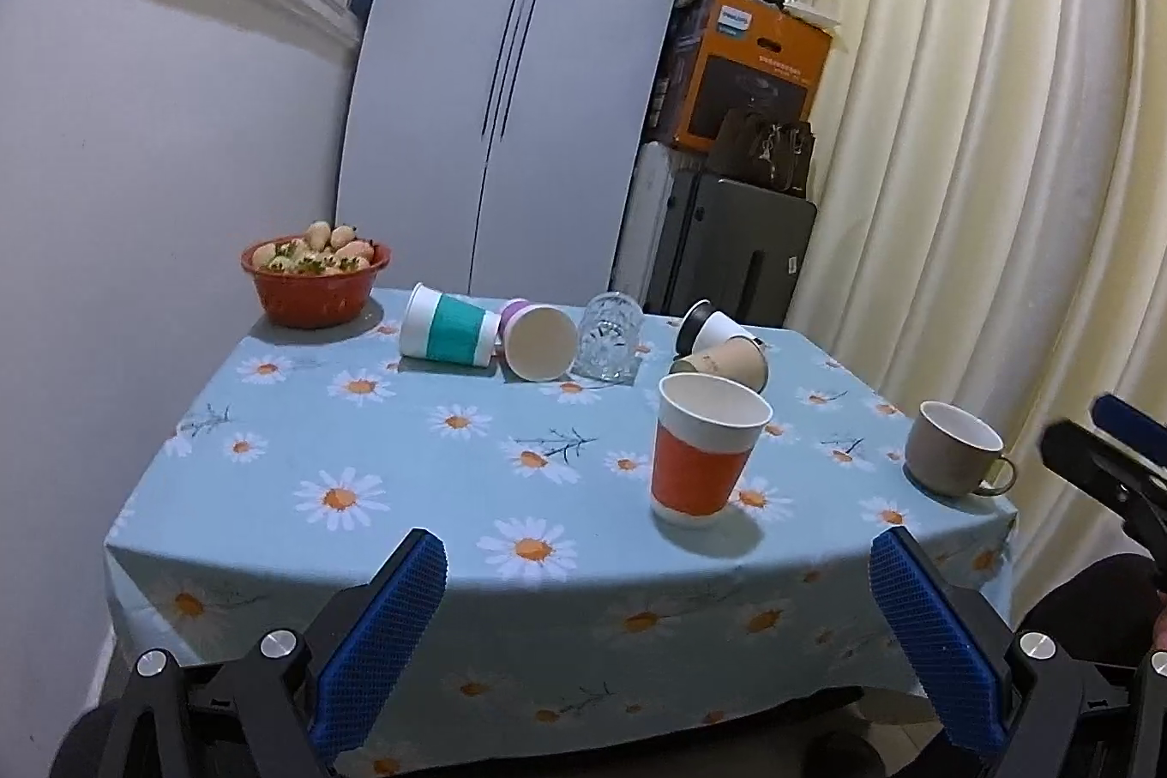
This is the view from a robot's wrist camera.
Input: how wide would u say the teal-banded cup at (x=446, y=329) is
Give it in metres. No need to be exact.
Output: Approximately 0.06 metres
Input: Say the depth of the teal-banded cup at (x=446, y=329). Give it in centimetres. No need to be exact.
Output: Approximately 47 centimetres
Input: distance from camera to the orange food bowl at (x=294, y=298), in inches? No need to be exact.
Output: Approximately 18 inches
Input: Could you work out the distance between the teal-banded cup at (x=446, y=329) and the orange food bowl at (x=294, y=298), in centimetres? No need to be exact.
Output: Approximately 18 centimetres
